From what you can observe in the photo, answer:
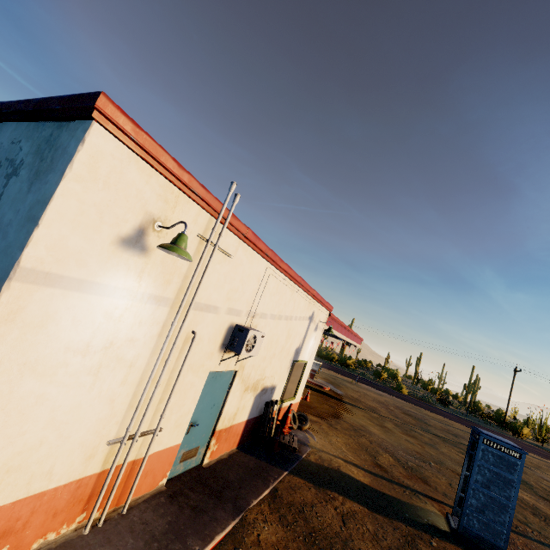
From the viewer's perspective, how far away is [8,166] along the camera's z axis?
10.7 ft

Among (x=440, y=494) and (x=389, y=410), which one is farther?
(x=389, y=410)

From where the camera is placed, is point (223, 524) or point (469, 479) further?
point (469, 479)

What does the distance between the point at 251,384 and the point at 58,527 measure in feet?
14.3

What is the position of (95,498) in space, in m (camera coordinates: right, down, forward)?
(-2.54, 3.17, 3.90)

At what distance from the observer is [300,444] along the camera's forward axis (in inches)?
367

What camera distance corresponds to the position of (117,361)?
3.65 meters

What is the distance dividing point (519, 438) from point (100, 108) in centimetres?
4741

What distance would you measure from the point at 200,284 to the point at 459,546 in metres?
8.96

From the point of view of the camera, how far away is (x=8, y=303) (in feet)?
8.27

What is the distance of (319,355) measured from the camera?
141ft

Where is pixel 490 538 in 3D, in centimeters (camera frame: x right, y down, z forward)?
(536, 656, 685)

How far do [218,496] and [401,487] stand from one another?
6.80 meters

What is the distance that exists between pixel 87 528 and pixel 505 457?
9323 millimetres

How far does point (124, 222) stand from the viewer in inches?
128

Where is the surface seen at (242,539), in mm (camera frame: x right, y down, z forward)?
(-546, 4478, 4660)

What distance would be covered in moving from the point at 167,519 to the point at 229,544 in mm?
1104

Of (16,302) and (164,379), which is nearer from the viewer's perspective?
(16,302)

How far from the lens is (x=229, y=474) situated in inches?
245

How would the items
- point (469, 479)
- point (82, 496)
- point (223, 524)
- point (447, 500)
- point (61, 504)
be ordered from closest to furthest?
point (61, 504)
point (82, 496)
point (223, 524)
point (469, 479)
point (447, 500)

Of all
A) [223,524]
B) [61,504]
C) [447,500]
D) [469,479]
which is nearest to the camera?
[61,504]

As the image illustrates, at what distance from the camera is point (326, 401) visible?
17.6 metres

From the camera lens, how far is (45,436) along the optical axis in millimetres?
3100
